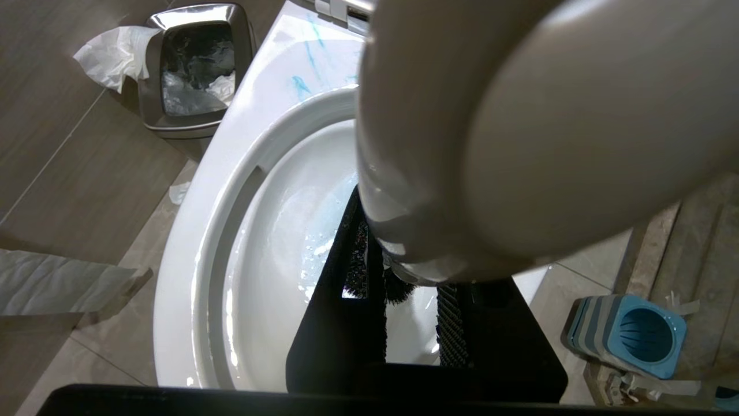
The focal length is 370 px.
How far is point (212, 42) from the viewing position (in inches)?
25.07

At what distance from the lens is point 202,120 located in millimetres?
557

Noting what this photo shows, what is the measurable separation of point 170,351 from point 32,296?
37.2 cm

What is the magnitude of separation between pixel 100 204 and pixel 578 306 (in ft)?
3.064

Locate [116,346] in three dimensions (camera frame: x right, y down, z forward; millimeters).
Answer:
(-525, 291, 765)

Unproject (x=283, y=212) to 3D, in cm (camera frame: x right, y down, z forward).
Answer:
(-11.4, 0.8, 49.6)

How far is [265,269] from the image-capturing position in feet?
1.549

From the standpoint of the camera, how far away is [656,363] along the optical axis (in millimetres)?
554

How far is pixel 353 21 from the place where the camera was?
1.397 feet

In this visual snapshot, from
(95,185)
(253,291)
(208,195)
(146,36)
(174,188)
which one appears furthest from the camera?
(174,188)

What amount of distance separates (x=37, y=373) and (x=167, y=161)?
502 millimetres

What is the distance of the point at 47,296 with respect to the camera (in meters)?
0.576

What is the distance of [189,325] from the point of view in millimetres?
358

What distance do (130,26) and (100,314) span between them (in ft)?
1.931

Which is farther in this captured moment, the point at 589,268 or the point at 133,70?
the point at 589,268

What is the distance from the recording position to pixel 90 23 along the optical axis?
538 millimetres

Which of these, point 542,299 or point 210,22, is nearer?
point 210,22

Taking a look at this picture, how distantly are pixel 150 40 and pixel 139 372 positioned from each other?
2.075 ft

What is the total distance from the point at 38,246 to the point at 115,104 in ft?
0.897

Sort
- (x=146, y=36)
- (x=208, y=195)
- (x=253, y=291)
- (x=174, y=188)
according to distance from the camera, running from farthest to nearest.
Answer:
(x=174, y=188), (x=146, y=36), (x=253, y=291), (x=208, y=195)

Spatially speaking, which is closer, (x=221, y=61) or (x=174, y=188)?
(x=221, y=61)

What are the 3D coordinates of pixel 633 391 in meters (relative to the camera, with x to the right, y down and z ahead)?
(0.452, 0.316, 0.627)

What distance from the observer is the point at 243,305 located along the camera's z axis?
43.2 cm
